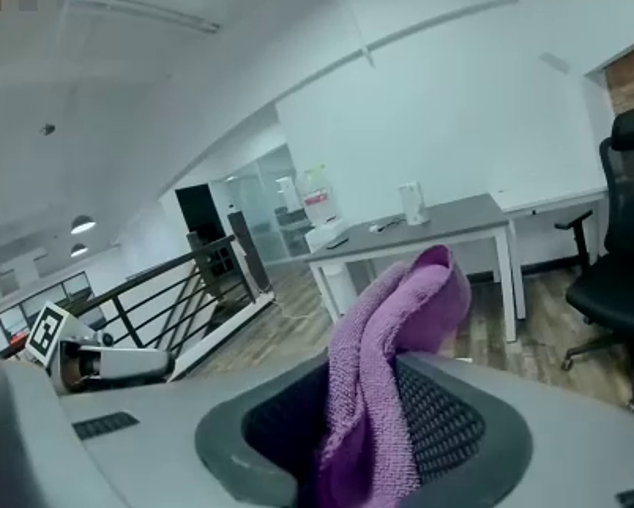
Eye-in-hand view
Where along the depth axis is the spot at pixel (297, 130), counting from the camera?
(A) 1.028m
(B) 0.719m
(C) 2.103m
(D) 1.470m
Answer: C
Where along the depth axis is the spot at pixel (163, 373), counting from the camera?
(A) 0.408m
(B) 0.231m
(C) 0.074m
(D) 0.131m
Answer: B
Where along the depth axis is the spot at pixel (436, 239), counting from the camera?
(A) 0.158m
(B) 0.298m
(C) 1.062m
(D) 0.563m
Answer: C
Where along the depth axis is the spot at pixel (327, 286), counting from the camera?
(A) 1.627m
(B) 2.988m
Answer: A
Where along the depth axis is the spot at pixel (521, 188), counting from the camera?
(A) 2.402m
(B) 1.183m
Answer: B
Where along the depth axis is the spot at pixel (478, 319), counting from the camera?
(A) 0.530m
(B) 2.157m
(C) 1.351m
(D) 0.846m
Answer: C
